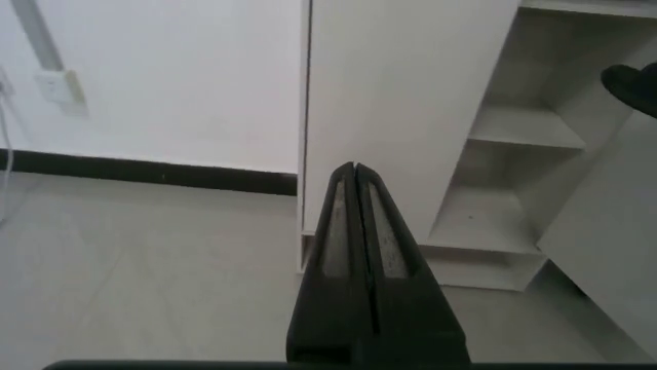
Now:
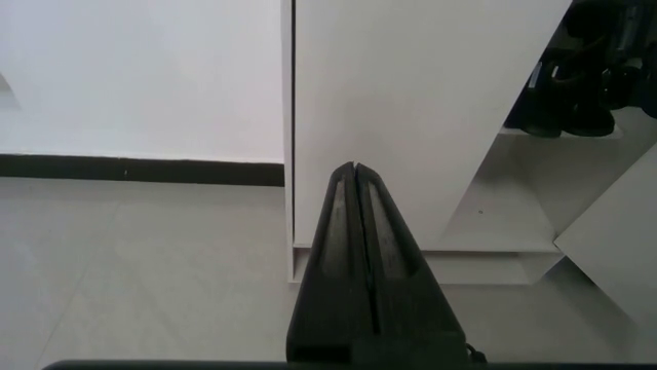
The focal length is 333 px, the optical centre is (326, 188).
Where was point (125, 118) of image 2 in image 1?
[170, 129]
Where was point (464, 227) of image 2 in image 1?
[453, 229]
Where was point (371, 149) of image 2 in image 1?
[368, 147]
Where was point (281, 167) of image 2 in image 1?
[295, 175]
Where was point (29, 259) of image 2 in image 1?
[78, 241]
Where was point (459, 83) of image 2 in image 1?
[434, 93]
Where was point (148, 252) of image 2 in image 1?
[177, 242]
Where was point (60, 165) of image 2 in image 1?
[110, 167]
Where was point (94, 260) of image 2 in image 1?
[131, 245]
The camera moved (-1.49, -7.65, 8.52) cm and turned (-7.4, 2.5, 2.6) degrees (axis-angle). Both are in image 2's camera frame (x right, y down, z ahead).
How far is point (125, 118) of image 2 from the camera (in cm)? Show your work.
Same point in image 1: (170, 129)
Lens distortion: small
Without the rotation = (170, 129) rotated by (7.4, -2.5, -2.6) degrees = (143, 89)
Shift in y = 89 − 118 = -29 px
Pixels from centre = 89 − 188 = -99 px
Depth = (focal length × move down − pixels from centre × move ahead) ÷ shift = (333 × (-7.65) − (-99) × 8.52) ÷ (-29) = (-2547.45 − (-843.48)) ÷ (-29) = -1703.97 ÷ (-29) = 58.8 cm
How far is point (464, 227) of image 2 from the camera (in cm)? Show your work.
Same point in image 1: (453, 229)
Lens distortion: small
Without the rotation = (453, 229) rotated by (7.4, -2.5, -2.6) degrees = (437, 180)
Shift in y = 180 − 227 = -47 px
Pixels from centre = 180 − 188 = -8 px
Depth = (focal length × move down − pixels from centre × move ahead) ÷ shift = (333 × (-7.65) − (-8) × 8.52) ÷ (-47) = (-2547.45 − (-68.16)) ÷ (-47) = -2479.29 ÷ (-47) = 52.8 cm
